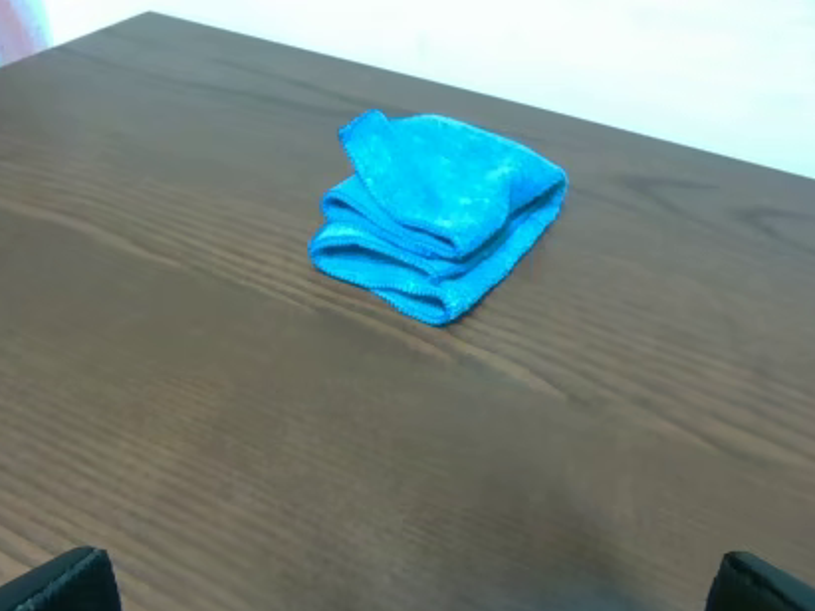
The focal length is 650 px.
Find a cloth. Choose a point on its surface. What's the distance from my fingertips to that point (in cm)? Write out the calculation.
Where the fingertips would meet: pixel (400, 584), depth ≈ 9.5 cm
Cloth: pixel (445, 207), depth ≈ 37.2 cm
Ahead = object depth − fingertip depth = 37.2 − 9.5 = 27.7 cm
Right of the fingertips ≈ 2.3 cm
Down from the fingertips ≈ -12.0 cm
Distance = √(ahead² + right² + down²) = √(27.7² + 2.3² + (-12.0)²) = 30.3 cm
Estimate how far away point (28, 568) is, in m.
0.235
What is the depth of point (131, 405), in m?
0.295
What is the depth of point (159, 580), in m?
0.237
